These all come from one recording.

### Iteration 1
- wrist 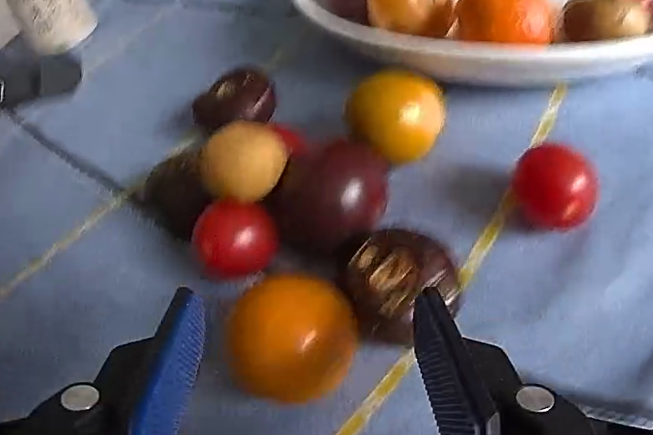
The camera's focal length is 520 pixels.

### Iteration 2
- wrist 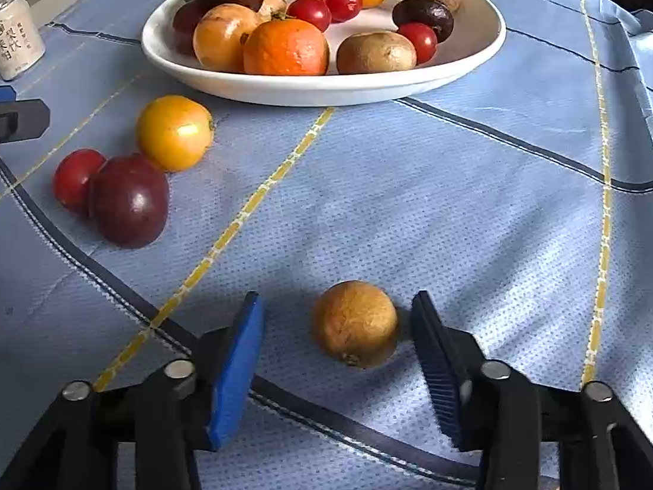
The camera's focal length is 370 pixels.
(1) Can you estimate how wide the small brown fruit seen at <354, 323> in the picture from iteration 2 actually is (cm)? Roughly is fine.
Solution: Approx. 3 centimeters
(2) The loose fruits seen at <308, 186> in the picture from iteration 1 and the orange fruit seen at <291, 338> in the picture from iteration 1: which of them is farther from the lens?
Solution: The loose fruits
